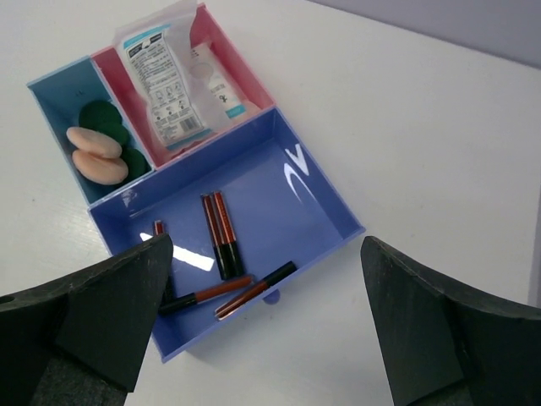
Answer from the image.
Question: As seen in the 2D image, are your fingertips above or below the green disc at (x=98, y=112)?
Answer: below

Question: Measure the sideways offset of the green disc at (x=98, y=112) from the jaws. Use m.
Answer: left: 0.226 m

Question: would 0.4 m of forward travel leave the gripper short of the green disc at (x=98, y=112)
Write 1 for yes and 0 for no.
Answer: 0

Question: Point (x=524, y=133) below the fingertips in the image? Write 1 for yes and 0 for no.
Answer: 0

